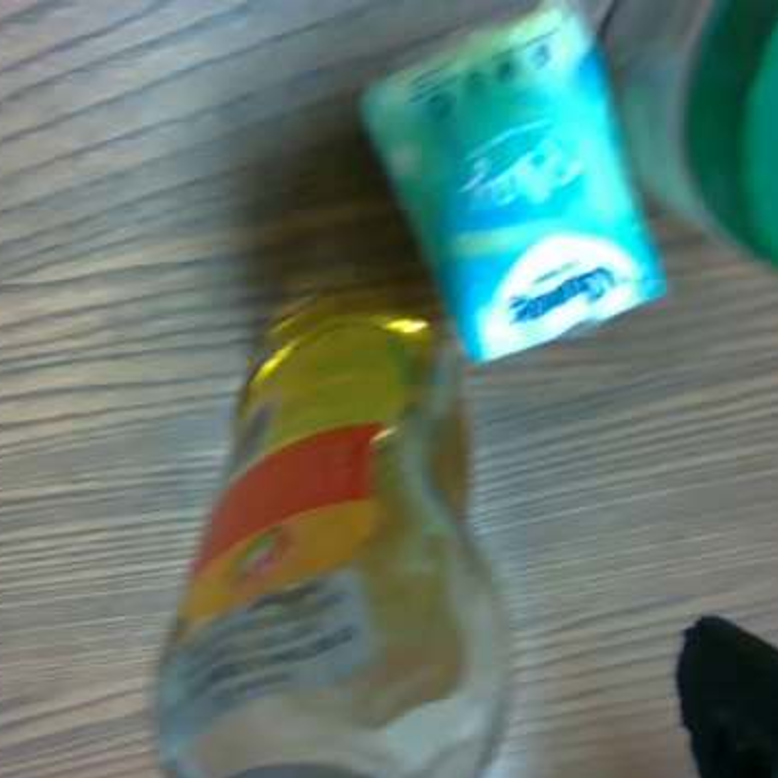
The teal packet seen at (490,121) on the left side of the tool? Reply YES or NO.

NO

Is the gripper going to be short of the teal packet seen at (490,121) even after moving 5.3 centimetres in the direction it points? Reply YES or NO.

YES

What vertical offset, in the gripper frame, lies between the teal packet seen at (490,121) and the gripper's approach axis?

Up by 6.0 centimetres

